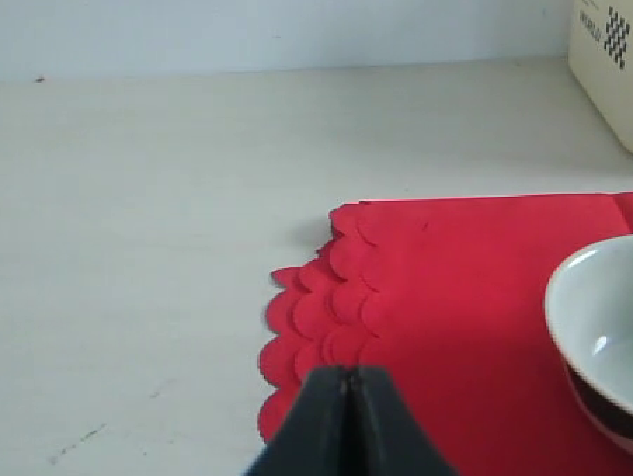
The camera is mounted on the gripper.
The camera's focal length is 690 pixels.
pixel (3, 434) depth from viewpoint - 33.0 cm
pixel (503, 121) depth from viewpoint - 56.4 cm
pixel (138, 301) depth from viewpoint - 40.2 cm
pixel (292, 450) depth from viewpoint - 8.8 cm
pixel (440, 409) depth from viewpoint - 31.4 cm
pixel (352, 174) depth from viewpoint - 50.7 cm
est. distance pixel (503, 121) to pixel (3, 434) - 42.3 cm
